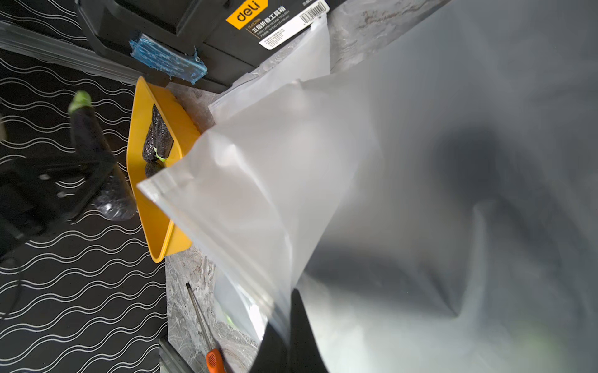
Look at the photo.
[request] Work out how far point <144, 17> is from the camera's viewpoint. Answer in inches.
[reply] About 7.6 inches.
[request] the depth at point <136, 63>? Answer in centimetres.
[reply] About 25.7 centimetres.
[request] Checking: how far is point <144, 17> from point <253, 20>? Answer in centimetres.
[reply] About 10.1 centimetres.
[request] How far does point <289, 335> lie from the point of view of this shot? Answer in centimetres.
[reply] About 6.8 centimetres.
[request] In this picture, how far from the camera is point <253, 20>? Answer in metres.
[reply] About 0.213 metres.
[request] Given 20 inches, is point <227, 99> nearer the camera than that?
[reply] Yes.
